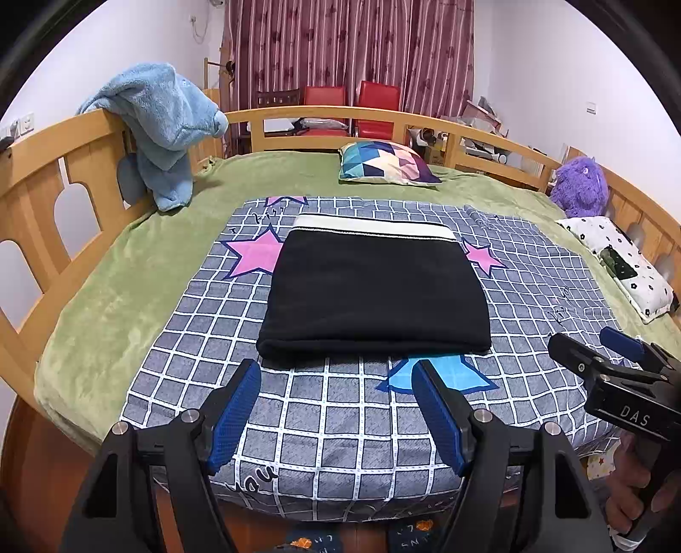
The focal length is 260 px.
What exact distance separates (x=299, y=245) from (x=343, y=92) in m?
2.145

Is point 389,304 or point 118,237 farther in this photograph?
point 118,237

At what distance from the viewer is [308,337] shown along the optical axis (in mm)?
296

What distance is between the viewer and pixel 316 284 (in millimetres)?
370

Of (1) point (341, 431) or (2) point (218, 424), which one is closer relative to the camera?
(2) point (218, 424)

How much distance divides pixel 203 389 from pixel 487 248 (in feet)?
2.100

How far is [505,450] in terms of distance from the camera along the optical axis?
61 mm

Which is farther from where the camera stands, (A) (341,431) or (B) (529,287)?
(B) (529,287)

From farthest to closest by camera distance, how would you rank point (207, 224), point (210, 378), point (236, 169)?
point (236, 169)
point (207, 224)
point (210, 378)

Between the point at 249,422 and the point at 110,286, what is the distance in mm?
427

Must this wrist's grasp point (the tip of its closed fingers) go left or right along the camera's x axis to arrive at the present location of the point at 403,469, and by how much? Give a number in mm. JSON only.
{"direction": "right", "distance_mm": 71}

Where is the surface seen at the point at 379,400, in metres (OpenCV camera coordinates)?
(0.049, 0.120, 0.283)

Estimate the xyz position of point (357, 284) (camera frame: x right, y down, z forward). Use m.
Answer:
(0.030, -0.015, 0.368)

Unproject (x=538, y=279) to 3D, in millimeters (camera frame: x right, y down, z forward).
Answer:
(476, -39, 485)

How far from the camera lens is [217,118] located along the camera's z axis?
0.614 m

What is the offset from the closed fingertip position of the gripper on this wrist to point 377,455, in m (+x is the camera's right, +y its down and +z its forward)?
(0.043, 0.132, 0.105)

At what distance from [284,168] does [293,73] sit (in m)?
1.684

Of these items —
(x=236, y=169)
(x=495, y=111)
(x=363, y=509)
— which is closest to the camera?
(x=363, y=509)

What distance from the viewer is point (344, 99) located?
5.915 feet

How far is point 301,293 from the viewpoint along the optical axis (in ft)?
1.163

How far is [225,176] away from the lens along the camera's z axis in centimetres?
88.8

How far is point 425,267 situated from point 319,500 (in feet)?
1.167

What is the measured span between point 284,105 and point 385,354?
2416 millimetres

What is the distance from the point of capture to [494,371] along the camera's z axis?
31.2 centimetres

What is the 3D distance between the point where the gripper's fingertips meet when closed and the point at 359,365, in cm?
19.7

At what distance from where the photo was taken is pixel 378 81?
1746 mm

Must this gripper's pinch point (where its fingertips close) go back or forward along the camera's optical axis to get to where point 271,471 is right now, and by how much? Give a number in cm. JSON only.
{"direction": "forward", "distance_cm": 8.7}
